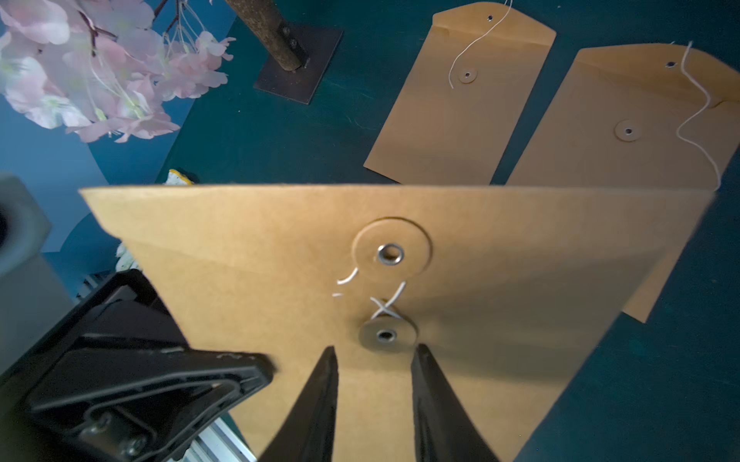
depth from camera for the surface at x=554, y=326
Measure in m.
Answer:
0.091
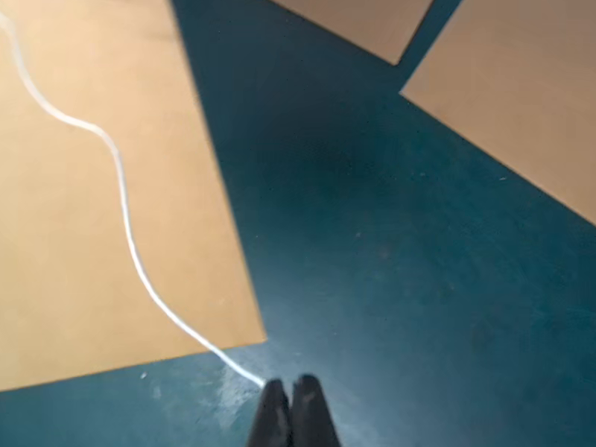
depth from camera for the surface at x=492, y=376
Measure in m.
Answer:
0.310
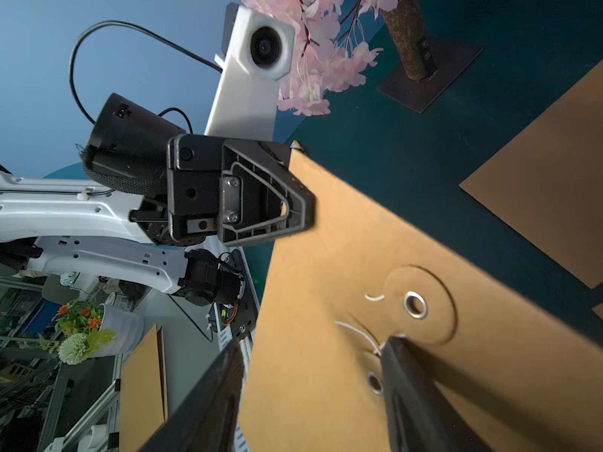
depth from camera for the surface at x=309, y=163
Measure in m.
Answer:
0.134
